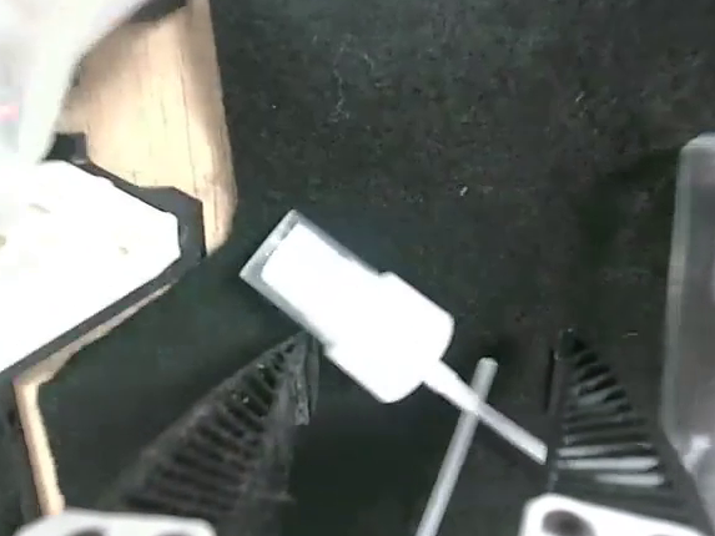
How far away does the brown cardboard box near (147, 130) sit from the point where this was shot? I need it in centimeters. 11.6 centimeters.
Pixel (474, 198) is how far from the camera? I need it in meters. Approximately 0.124 meters.
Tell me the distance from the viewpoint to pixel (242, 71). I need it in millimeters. Looks like 113 millimeters.
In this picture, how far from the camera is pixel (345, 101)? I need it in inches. Close to 4.6 inches.
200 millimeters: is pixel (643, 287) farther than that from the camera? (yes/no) no
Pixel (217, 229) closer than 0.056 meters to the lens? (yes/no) no
